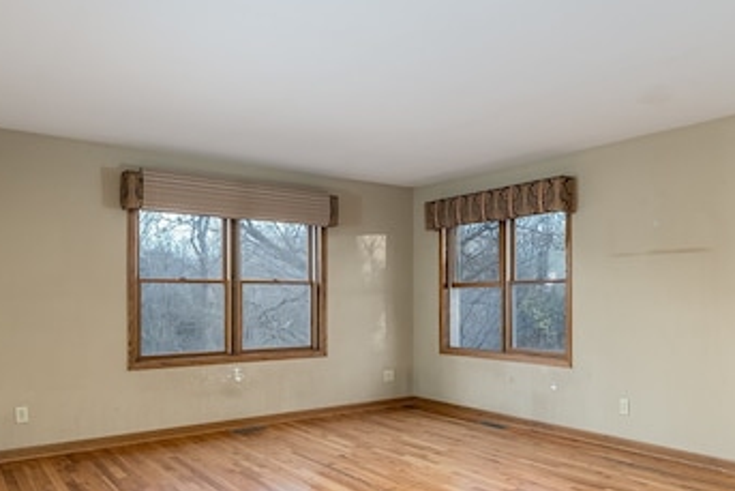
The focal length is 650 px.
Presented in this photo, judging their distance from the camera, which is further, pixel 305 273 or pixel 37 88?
pixel 305 273

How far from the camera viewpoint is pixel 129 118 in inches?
190

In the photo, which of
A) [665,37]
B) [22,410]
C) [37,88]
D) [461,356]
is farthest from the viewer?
[461,356]

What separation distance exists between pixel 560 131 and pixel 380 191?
258cm

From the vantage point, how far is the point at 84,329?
5363mm

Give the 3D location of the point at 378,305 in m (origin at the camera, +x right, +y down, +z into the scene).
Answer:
(0.14, 0.65, 6.87)

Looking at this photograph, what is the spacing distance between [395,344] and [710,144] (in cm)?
379

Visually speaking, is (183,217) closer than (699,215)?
No

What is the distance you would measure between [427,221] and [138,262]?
2.84 metres

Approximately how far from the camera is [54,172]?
5.36m

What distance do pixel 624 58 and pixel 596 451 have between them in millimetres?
2936

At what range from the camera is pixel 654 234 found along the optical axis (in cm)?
469

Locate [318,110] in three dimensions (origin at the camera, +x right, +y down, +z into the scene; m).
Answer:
(-0.30, -0.88, 4.44)

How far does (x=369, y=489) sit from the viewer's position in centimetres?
393

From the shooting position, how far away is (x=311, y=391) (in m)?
6.38

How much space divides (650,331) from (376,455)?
2284 mm

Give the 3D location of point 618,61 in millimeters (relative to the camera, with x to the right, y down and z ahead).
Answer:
(1329, -965, 3352)

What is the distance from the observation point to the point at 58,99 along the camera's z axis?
441cm

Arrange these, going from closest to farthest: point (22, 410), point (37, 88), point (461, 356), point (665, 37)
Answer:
point (665, 37)
point (37, 88)
point (22, 410)
point (461, 356)

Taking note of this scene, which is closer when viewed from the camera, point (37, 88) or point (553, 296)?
point (37, 88)

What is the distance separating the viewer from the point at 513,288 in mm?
6025

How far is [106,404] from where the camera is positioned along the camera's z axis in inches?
212

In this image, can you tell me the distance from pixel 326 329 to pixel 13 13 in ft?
13.2
